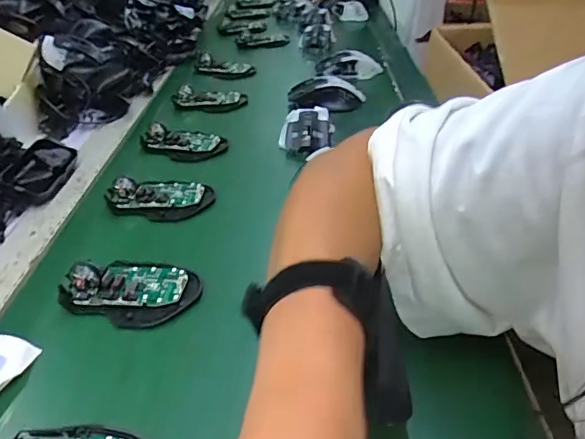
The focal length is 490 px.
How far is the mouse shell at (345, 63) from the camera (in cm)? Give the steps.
Opposite edges: (317, 63), (384, 70)
Actual size: about 12.0 cm
Size in pixels = sqrt((384 - 317)^2 + (70 - 63)^2) = 67 px
Distance from the camera = focal length * actual size / size in pixels = 490 * 12.0 / 67 = 87.8 cm
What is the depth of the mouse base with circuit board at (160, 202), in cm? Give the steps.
Opposite edges: (104, 194), (213, 203)
Actual size: about 11.8 cm
Size in pixels = sqrt((213 - 104)^2 + (203 - 194)^2) = 109 px
Distance from the camera = focal length * actual size / size in pixels = 490 * 11.8 / 109 = 53.0 cm
